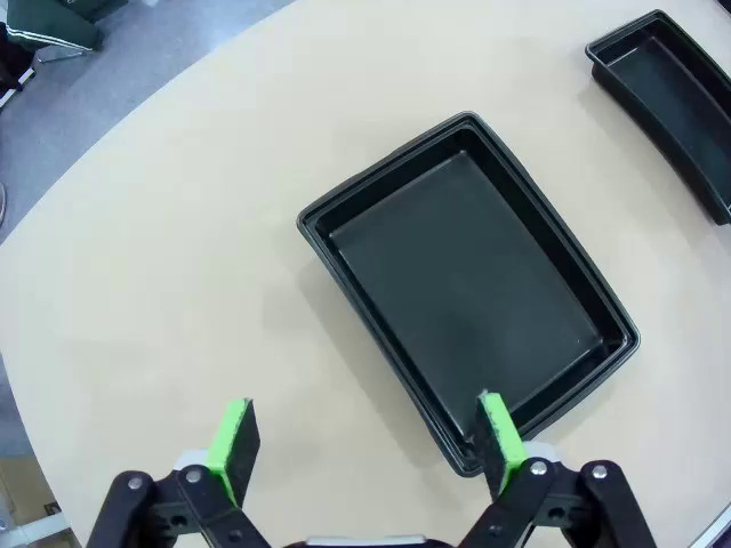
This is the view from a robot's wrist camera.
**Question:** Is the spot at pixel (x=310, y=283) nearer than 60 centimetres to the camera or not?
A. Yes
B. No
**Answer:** A

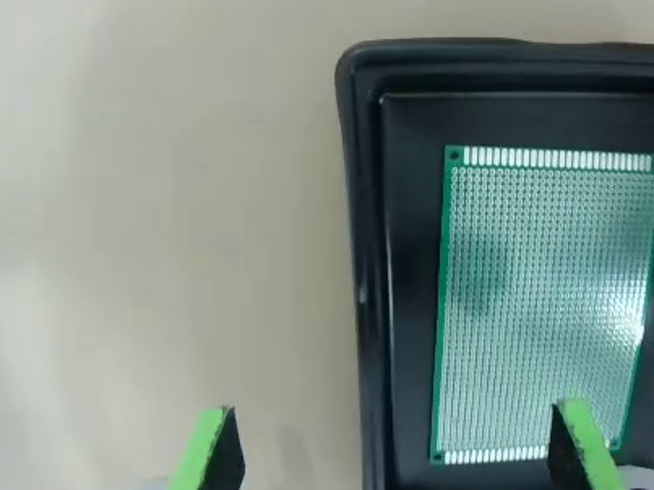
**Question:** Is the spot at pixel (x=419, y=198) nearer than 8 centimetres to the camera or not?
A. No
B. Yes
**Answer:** A

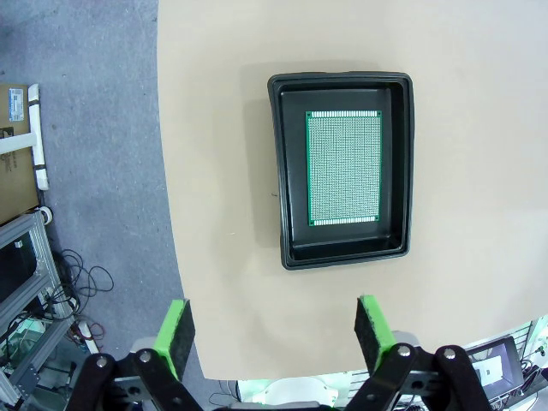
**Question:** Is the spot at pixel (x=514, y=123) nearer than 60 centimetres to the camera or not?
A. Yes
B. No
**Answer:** A

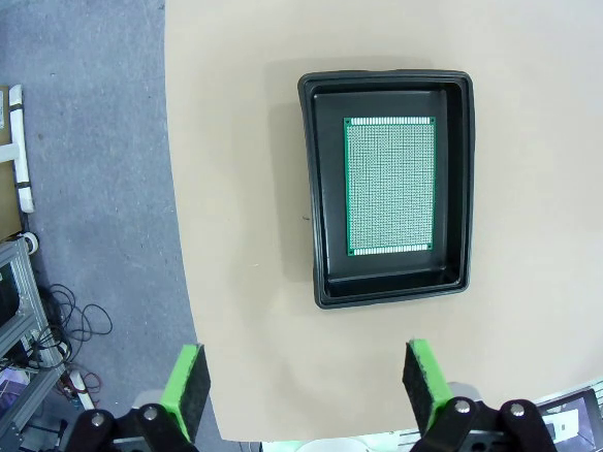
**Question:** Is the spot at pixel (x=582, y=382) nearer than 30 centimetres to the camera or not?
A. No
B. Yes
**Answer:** A

